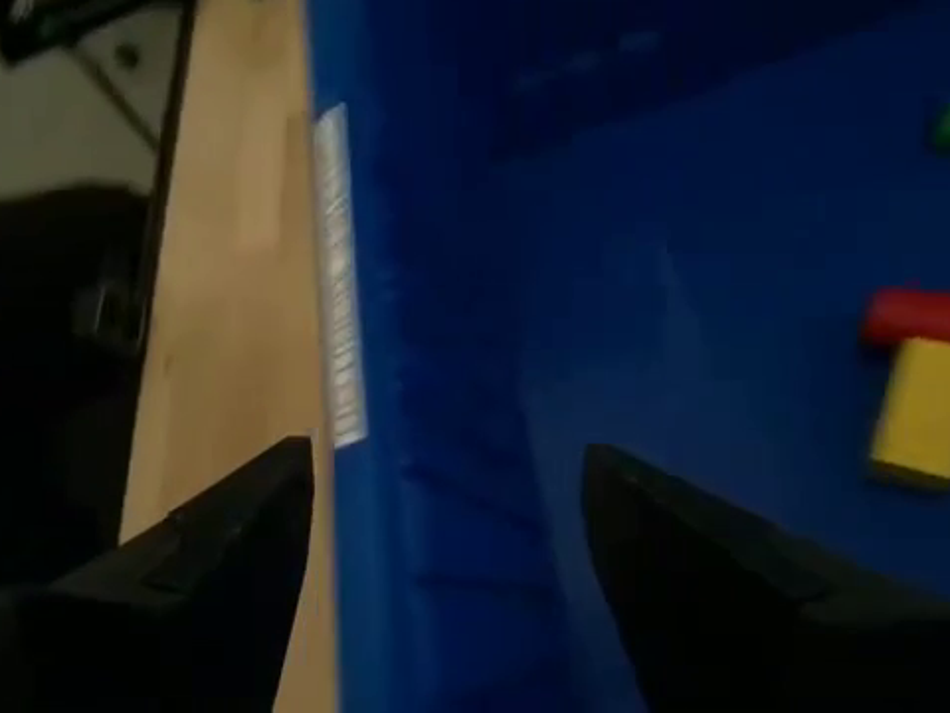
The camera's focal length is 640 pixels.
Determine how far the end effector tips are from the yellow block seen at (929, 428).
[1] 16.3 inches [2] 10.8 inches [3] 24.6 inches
[2] 10.8 inches
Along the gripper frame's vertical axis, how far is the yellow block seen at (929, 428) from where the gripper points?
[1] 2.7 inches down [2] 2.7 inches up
[1] 2.7 inches down
